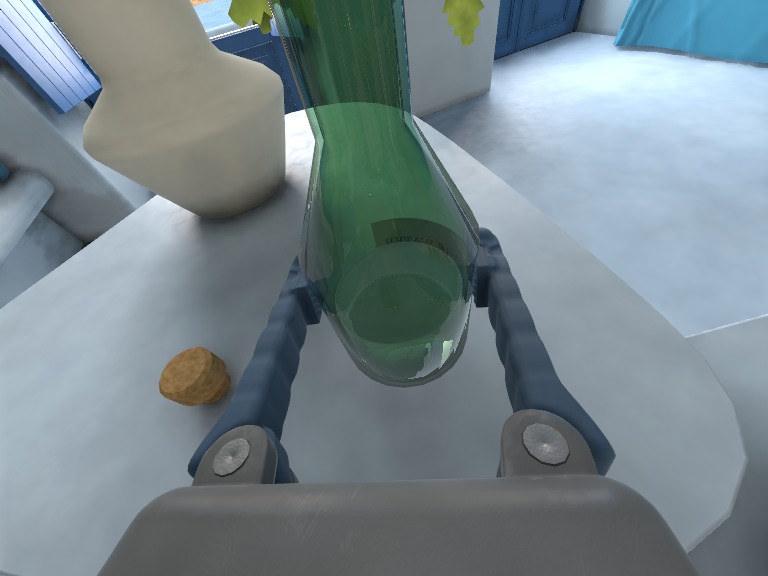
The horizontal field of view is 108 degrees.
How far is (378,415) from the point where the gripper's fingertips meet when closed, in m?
0.109

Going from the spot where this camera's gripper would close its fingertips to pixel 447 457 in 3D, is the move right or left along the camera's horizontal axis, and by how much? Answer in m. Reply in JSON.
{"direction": "right", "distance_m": 0.034}

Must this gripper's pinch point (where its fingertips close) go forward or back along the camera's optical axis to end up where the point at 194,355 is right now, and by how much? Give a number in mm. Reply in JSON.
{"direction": "forward", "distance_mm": 35}

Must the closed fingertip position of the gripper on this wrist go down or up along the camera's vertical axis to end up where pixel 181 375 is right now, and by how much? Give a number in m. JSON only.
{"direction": "down", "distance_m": 0.078}

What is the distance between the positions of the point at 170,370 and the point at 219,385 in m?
0.035

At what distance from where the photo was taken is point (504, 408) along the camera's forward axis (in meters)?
0.188

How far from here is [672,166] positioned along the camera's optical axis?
992mm

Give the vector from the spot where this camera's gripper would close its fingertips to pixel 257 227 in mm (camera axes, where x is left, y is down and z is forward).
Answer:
(173, -65, 195)

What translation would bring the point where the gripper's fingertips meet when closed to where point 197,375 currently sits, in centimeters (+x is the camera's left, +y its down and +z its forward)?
(13.9, 7.8, 2.4)

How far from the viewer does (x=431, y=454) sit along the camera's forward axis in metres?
0.179

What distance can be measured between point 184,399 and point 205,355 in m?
0.032

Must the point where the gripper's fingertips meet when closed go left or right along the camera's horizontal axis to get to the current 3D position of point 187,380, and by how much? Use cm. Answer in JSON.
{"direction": "left", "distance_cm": 14.5}

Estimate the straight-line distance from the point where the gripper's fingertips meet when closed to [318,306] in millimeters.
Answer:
53

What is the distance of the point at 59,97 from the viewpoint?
1.058m

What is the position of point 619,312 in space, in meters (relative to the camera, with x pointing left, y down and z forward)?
(-0.182, 0.019, 0.216)

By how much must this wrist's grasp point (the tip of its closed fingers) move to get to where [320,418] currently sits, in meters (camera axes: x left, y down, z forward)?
(0.052, 0.110, 0.028)

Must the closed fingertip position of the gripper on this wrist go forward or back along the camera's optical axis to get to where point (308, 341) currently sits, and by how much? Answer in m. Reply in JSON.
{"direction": "forward", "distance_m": 0.071}

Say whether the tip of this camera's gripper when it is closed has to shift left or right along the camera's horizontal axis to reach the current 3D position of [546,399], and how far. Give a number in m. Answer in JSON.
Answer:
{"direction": "right", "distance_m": 0.037}

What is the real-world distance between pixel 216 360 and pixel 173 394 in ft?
0.107

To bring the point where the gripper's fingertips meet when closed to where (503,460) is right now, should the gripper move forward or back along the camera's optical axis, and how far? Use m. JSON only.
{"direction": "back", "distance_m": 0.114}
